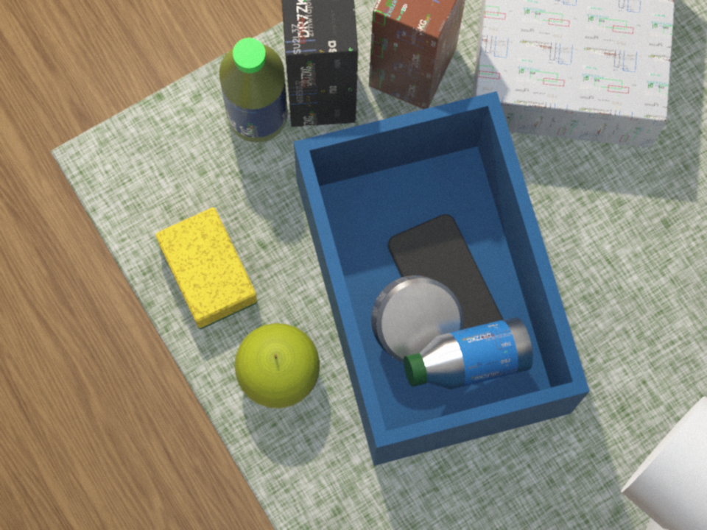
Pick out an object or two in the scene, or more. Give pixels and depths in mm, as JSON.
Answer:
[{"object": "can", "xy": [414, 315], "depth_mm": 1520}, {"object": "sponge", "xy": [207, 268], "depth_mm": 1554}]

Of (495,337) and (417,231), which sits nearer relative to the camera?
(495,337)

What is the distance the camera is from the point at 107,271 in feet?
7.680

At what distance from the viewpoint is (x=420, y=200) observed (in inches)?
63.44

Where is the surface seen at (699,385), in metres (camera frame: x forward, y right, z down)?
(1.568, 0.340, 0.118)

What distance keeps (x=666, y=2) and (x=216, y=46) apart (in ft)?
3.273

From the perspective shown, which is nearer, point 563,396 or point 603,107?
point 563,396

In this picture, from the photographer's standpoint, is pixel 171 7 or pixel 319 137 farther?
pixel 171 7

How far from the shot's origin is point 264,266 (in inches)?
62.80

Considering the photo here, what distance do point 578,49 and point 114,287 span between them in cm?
98.4

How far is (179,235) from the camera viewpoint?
156.3cm

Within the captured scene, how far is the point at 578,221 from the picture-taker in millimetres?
1610

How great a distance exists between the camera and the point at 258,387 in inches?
59.01

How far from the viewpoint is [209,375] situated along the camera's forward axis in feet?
5.137

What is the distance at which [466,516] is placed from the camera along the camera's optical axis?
153.3 centimetres

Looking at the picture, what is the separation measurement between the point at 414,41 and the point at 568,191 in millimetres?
247

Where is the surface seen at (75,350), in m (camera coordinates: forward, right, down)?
(2.310, -0.403, 0.124)

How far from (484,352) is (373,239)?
0.616 feet
